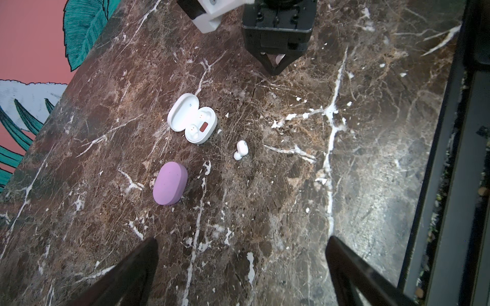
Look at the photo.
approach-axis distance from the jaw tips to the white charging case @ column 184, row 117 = 7.8 inches
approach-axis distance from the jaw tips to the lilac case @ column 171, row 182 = 5.5 inches
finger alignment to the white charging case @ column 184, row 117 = 3.2 inches to the left, 0.3 inches up
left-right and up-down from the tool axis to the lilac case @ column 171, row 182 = 3.8 inches to the left, 2.6 inches down
